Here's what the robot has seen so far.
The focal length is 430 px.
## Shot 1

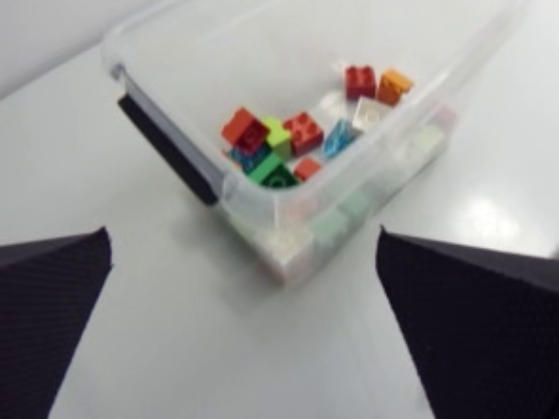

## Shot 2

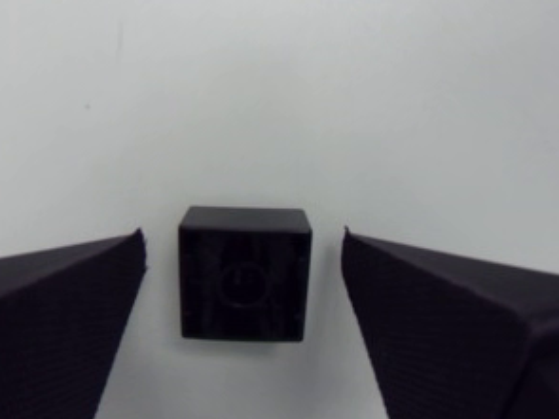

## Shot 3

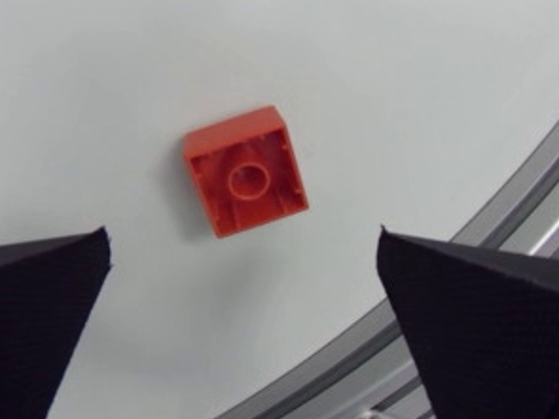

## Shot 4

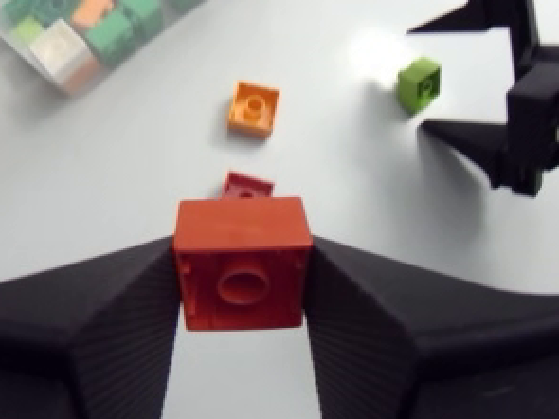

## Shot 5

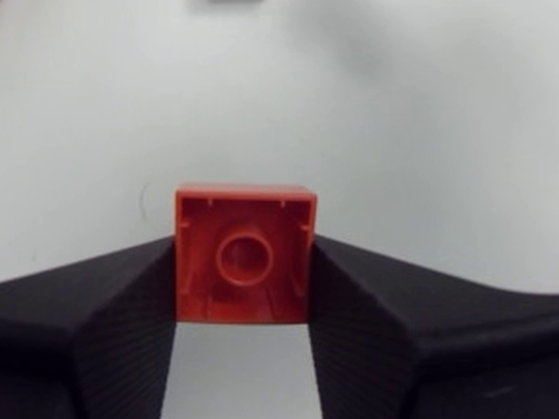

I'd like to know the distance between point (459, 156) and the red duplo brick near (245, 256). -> 15.7 centimeters
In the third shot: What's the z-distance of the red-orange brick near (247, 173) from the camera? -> 13.9 centimeters
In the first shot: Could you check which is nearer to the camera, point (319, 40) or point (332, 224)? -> point (332, 224)
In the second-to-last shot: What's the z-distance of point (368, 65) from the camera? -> 33.2 centimeters
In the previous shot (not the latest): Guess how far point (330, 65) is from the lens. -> 32.6 centimeters
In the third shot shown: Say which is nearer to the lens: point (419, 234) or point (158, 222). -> point (158, 222)
